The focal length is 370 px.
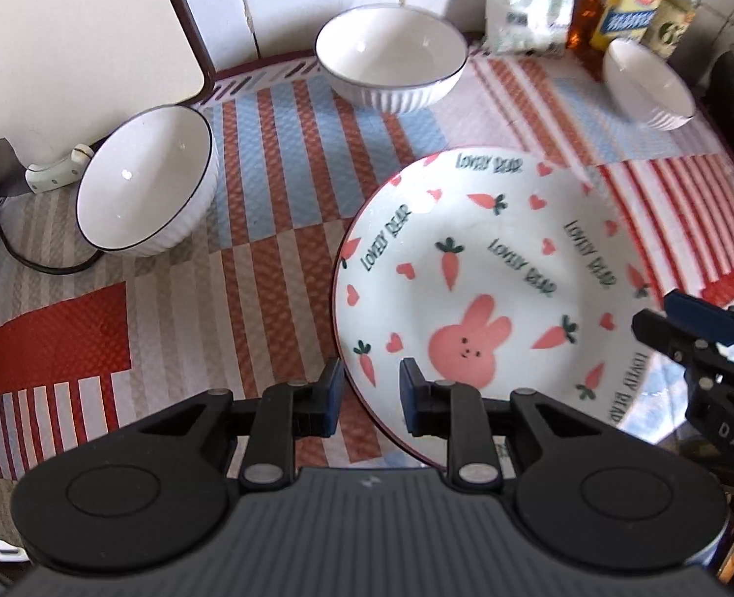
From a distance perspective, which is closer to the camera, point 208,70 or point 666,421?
point 666,421

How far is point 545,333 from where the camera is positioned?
0.686 ft

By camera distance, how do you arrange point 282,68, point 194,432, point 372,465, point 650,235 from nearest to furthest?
point 194,432 → point 372,465 → point 650,235 → point 282,68

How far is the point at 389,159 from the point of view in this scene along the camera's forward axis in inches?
10.55

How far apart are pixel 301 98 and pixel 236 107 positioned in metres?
0.060

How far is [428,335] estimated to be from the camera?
0.210m

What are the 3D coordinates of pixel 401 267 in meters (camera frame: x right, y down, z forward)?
(0.020, -0.018, 0.217)

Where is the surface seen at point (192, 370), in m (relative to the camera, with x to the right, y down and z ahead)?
(-0.117, 0.049, 0.225)

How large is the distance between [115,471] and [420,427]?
8.0cm

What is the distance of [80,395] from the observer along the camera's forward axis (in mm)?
218

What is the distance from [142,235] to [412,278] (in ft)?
0.639

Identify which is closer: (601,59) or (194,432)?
(194,432)

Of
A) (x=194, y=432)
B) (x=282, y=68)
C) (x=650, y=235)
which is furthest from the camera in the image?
(x=282, y=68)

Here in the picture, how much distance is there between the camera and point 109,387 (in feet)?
0.725

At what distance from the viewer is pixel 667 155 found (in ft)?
0.928

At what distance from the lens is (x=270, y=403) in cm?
9.0

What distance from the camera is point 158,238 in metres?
0.198

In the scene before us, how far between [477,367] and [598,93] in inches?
13.34

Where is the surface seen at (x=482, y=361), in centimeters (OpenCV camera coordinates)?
(6.7, 3.7, 20.5)

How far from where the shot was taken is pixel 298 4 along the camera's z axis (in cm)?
25.8

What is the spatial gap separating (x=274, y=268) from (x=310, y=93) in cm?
16.6

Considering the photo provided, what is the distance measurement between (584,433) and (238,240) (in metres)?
0.240

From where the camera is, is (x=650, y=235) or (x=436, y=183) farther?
(x=650, y=235)
